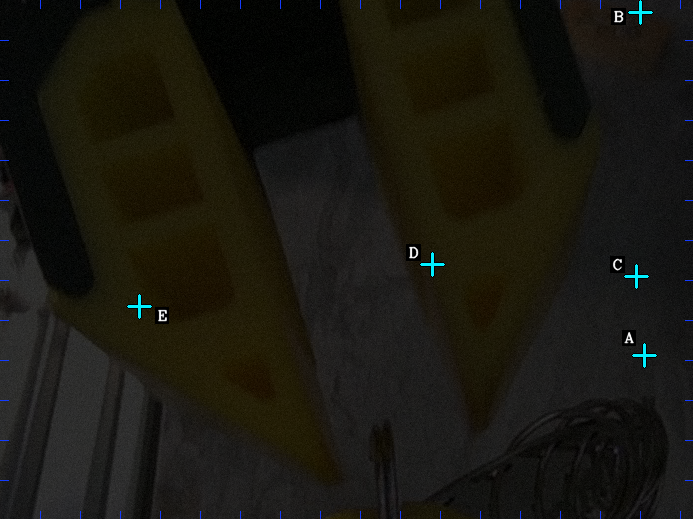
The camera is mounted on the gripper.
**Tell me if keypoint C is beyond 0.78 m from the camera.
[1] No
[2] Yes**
1

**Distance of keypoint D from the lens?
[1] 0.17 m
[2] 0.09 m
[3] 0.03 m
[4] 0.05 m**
2

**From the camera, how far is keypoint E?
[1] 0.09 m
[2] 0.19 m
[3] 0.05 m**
1

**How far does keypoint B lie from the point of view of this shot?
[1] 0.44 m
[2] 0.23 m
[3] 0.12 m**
1

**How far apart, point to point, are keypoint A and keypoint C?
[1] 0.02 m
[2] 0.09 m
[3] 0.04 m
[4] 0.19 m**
3

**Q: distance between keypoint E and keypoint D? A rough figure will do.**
0.04 m

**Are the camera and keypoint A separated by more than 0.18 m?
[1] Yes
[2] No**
1

